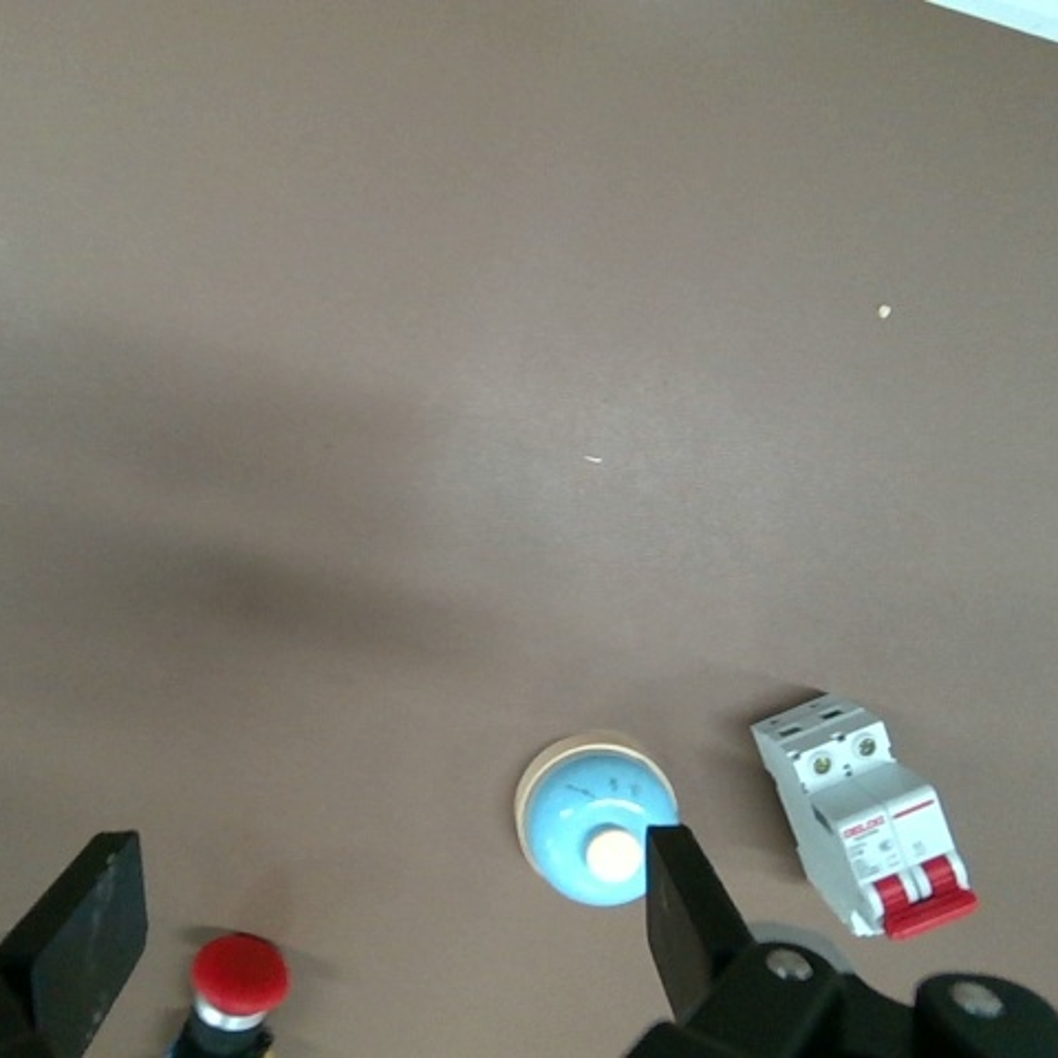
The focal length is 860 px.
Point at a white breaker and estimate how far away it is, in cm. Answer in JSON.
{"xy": [878, 854], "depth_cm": 28.7}
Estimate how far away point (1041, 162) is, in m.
0.329
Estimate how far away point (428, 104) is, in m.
0.321
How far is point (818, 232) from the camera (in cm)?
33.0
